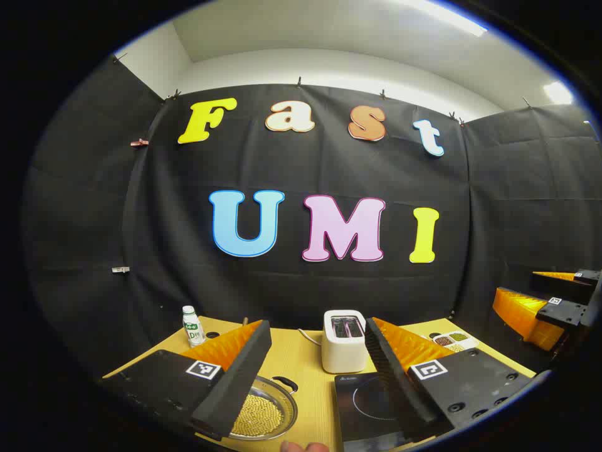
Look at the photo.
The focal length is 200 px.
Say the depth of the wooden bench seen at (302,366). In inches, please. 18.3 in
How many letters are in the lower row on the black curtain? There are three letters in the lower row.
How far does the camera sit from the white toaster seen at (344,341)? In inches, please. 16.4 in
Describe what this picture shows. A fisheye view shows a gripper over a wooden table with a white toaster, a bottle and a pan on it, in front of a black curtain with colourful letters.
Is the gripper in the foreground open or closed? The gripper is open, with a gap between its two fingers.
